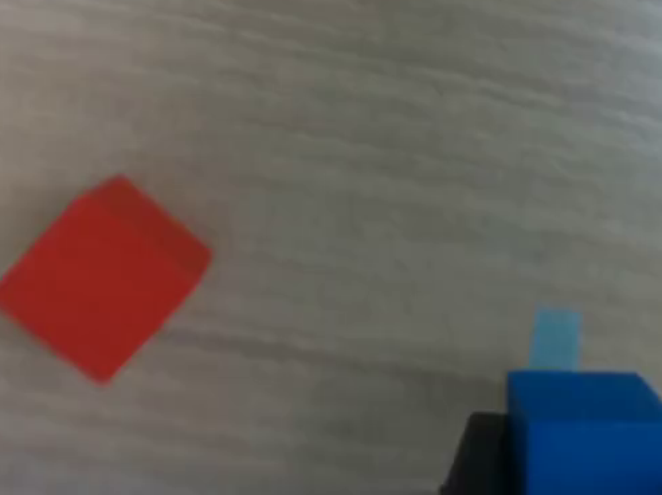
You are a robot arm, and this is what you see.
the cube seen at (114, 266) measured width ... 32 mm
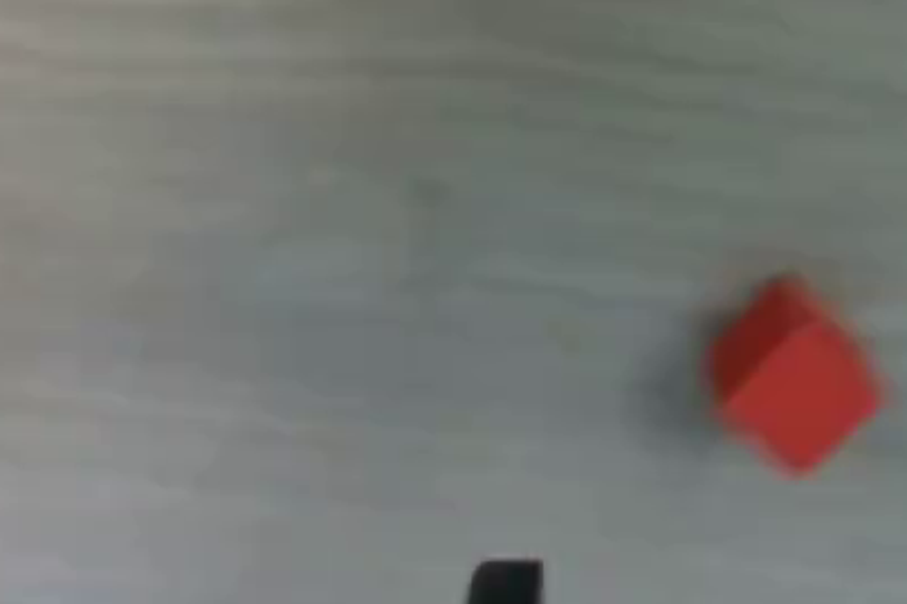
the red cube seen at (793, 380) measured width ... 34 mm
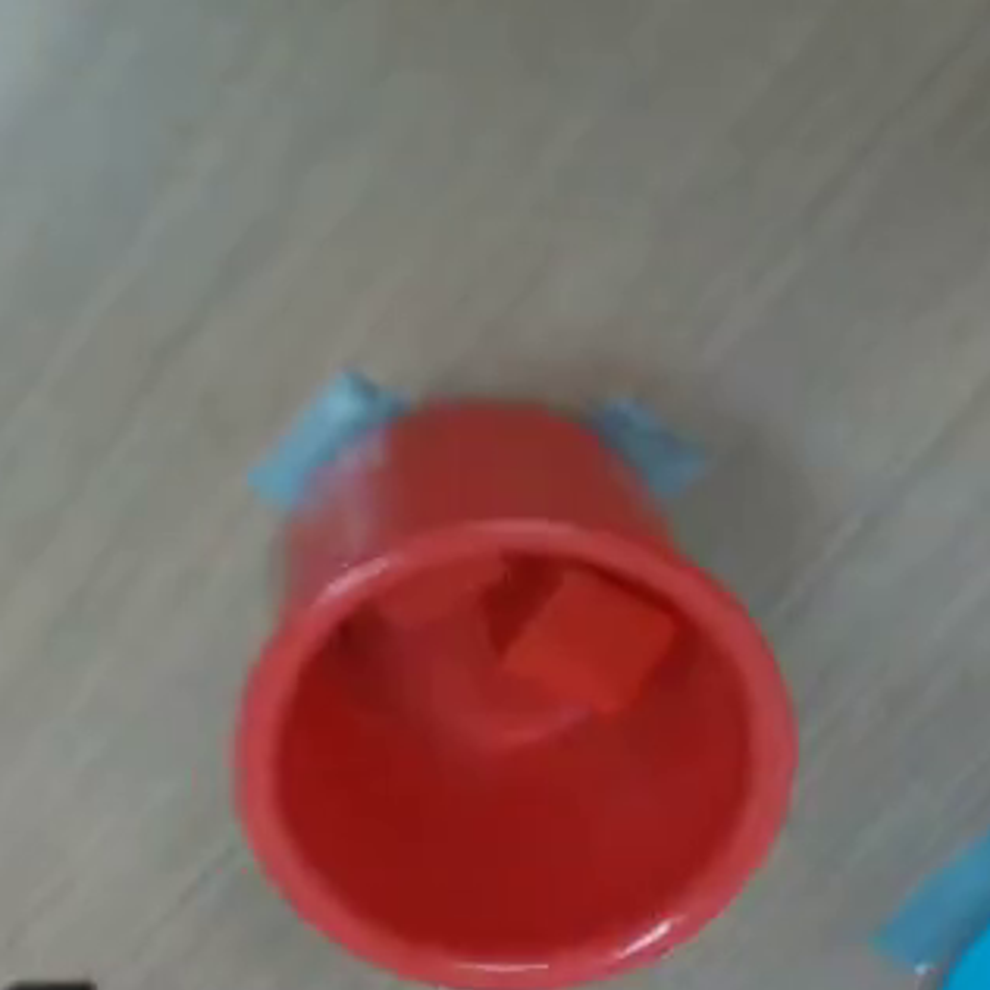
the red cup seen at (515, 744) measured width ... 92 mm
